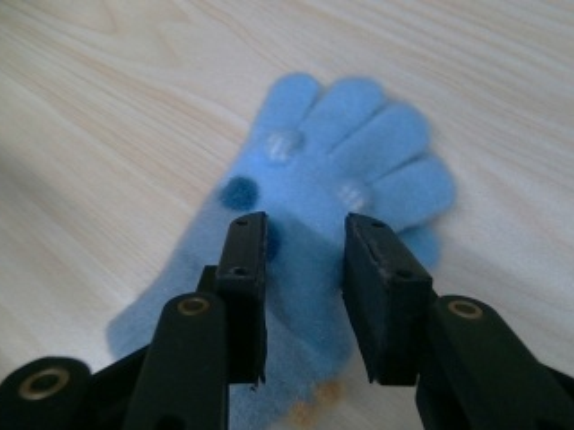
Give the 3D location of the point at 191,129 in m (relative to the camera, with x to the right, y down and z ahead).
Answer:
(-0.042, -0.037, 0.167)

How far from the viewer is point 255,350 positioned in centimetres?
7.5

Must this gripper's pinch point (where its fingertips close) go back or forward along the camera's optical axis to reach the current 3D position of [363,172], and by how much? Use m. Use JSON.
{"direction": "forward", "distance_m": 0.028}

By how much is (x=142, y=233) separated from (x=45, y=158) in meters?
0.065

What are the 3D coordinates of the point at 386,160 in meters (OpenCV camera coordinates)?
(0.036, -0.020, 0.143)

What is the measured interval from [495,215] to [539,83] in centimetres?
5.4

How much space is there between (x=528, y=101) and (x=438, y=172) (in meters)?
0.045

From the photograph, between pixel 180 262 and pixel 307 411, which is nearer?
pixel 307 411

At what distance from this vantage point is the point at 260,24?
17.4 centimetres

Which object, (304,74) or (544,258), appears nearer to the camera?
(544,258)

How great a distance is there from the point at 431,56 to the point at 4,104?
202 mm

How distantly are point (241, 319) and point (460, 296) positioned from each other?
0.041 m

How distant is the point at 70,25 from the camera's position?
19.3 cm

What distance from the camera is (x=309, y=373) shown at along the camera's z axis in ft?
0.416

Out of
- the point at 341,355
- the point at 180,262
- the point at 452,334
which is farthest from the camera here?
the point at 180,262

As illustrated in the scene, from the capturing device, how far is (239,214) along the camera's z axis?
137 mm

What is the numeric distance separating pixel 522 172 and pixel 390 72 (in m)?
0.062

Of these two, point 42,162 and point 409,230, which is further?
point 42,162

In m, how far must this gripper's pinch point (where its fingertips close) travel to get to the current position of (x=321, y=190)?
0.024

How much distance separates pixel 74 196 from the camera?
0.168m

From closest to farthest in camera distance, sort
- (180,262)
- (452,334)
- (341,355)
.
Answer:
(452,334), (341,355), (180,262)

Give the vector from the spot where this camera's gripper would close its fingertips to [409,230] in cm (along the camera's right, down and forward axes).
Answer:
(4.0, -0.1, 2.7)

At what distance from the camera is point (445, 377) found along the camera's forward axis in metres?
0.065

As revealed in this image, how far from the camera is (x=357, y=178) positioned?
136mm

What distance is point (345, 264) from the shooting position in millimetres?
109

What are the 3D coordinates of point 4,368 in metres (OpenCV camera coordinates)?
(-0.117, 0.063, 0.154)

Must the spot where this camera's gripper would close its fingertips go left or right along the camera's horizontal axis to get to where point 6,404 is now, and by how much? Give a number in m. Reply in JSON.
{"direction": "left", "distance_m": 0.040}
